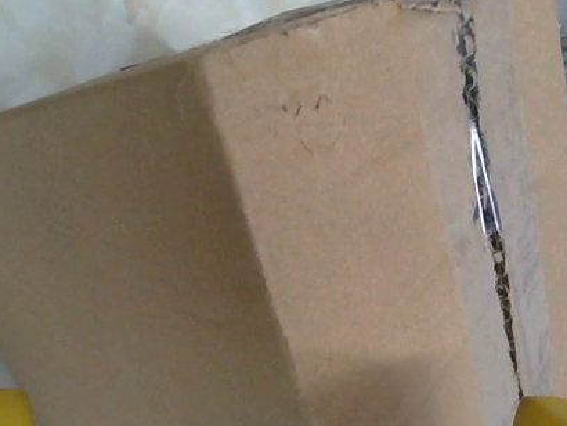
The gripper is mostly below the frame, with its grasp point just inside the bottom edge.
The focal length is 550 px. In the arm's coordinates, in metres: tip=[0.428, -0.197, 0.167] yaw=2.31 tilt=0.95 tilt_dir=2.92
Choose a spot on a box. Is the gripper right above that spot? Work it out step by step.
Box: pixel (251, 273)
Where the gripper would land: (273, 420)
Offset right in the picture ≈ -0.018 m
Offset up in the picture ≈ 0.026 m
Picture right, in the arm's axes = (cos(yaw), sin(yaw)) = (cos(2.31), sin(2.31)) = (-0.674, 0.739)
Picture up, in the arm's axes = (-sin(yaw), cos(yaw)) = (-0.739, -0.674)
Move = offset right * picture right + offset up * picture up = -0.018 * (-0.674, 0.739) + 0.026 * (-0.739, -0.674) = (-0.007, -0.031) m
New position = tip + move = (0.428, -0.197) + (-0.007, -0.031) = (0.421, -0.228) m
Length of the move = sqrt((-0.007)^2 + (-0.031)^2) = 0.032 m
Lined up (within 0.02 m)? 0.032 >= 0.02, so no
